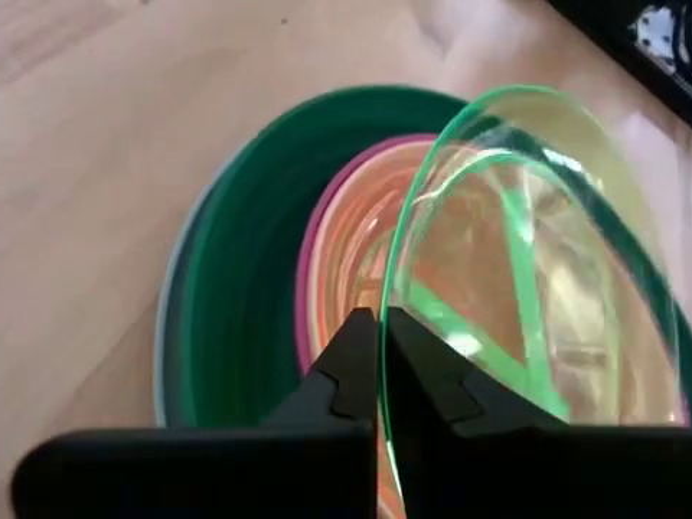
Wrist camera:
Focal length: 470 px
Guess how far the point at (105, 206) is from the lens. 16.6cm
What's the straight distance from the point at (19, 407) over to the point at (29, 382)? 0.7cm
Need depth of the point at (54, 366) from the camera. 13.7cm
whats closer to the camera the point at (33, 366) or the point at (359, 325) the point at (359, 325)
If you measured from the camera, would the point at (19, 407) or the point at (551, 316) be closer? the point at (19, 407)
